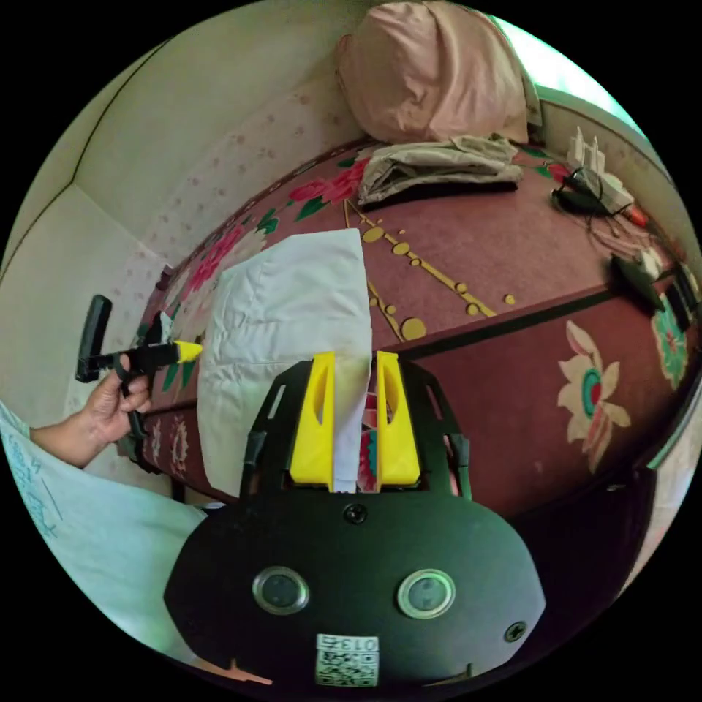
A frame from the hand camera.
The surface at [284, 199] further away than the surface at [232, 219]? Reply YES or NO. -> NO
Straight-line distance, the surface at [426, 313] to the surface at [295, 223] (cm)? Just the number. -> 77.2
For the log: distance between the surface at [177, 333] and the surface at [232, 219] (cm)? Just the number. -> 152.4
